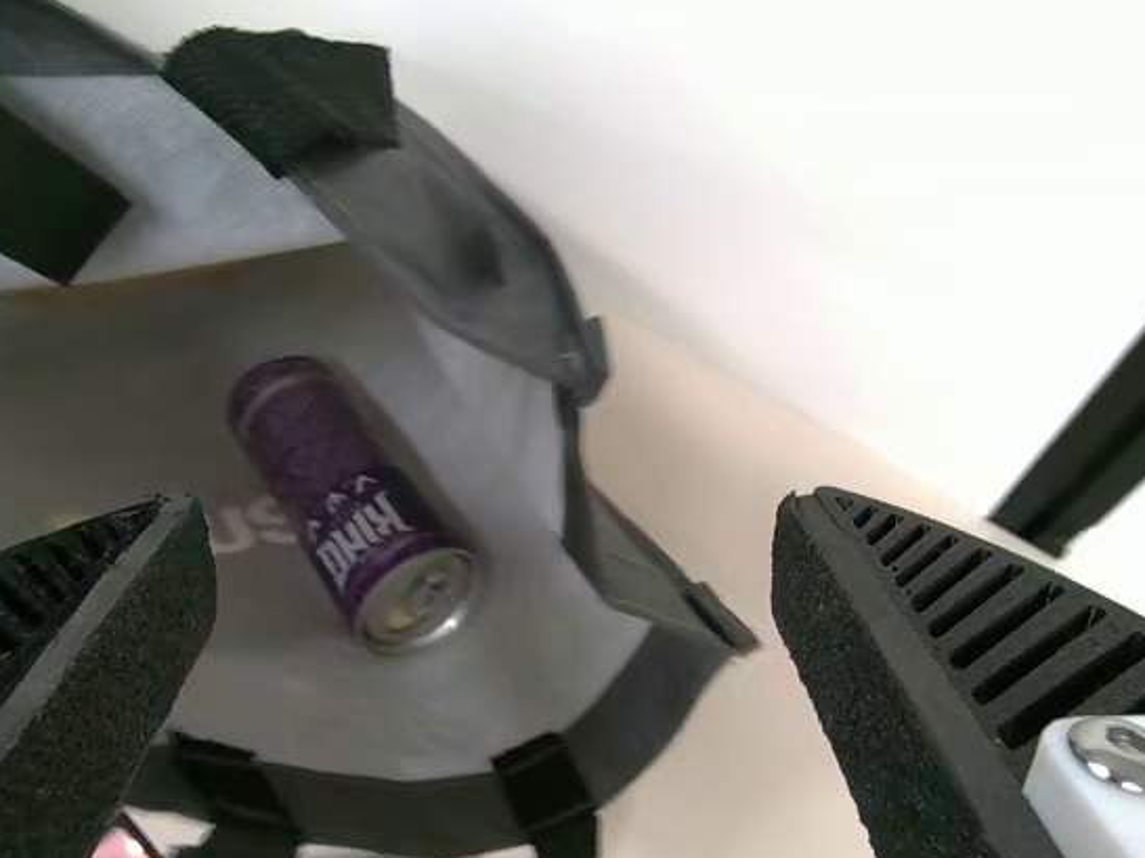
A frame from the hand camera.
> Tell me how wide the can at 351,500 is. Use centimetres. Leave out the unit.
5.1
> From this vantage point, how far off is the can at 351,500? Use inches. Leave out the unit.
13.1
